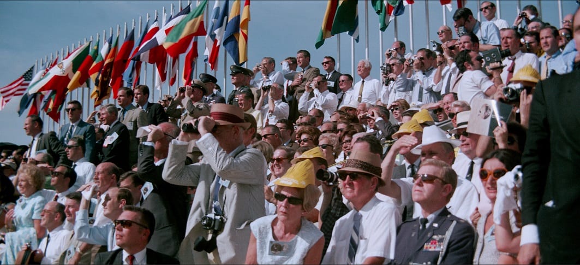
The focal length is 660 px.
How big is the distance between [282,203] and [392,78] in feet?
25.0

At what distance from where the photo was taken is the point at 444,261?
4.37 m

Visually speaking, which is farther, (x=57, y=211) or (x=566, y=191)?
(x=57, y=211)

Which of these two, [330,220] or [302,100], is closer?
[330,220]

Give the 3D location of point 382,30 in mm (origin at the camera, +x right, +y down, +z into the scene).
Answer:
(2277, -2519, 16219)

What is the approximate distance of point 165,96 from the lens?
629 inches

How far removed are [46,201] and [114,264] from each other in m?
3.11

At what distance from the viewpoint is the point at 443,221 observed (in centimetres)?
460

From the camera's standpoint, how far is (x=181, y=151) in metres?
5.94

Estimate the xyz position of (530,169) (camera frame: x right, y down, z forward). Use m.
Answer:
(1.16, 0.18, 3.16)

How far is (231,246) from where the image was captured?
18.0ft

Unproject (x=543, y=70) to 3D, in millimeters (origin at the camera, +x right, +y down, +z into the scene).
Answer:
(3664, -892, 9508)

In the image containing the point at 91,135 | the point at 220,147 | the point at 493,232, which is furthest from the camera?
the point at 91,135

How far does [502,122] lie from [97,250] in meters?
4.16

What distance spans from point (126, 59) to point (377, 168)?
16367 mm

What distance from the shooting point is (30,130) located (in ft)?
39.7

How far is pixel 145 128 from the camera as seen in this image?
6.79 m

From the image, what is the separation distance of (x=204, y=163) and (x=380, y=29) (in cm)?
1101

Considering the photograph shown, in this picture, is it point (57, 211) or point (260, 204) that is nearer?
point (260, 204)

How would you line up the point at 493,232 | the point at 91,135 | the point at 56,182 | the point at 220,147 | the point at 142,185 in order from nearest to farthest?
the point at 493,232, the point at 220,147, the point at 142,185, the point at 56,182, the point at 91,135

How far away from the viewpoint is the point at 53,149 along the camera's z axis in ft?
37.7

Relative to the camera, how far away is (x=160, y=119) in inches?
436

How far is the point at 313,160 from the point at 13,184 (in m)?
5.27
